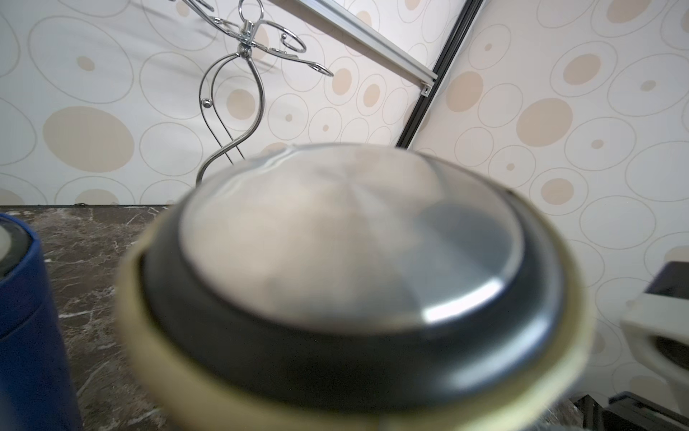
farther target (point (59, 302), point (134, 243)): Point (134, 243).
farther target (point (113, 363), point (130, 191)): Point (130, 191).
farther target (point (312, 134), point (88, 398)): Point (312, 134).
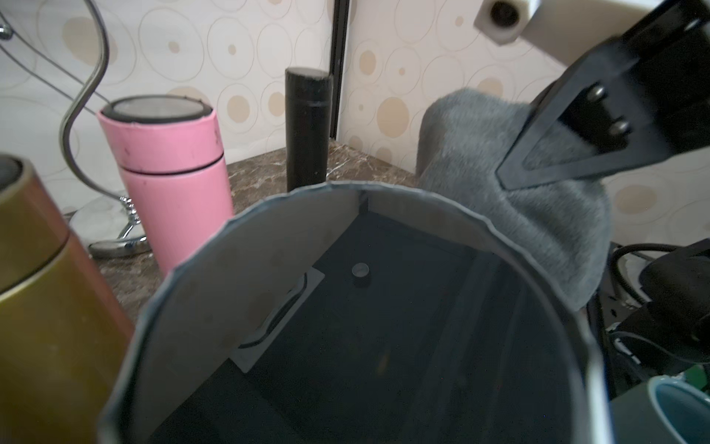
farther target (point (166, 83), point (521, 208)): Point (166, 83).
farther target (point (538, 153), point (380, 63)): Point (380, 63).
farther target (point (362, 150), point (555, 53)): Point (362, 150).
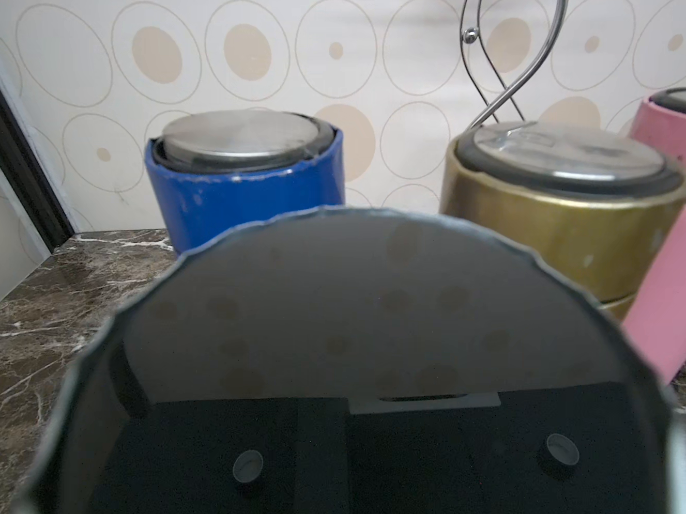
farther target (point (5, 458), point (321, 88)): Point (321, 88).
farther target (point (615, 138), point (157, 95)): Point (157, 95).
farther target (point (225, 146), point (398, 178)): Point (398, 178).
